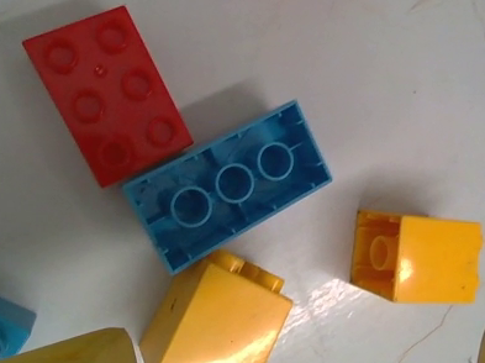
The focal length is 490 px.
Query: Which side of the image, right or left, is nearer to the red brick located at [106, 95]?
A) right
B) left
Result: B) left
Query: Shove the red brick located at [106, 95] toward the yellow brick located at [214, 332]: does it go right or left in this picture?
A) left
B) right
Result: B) right
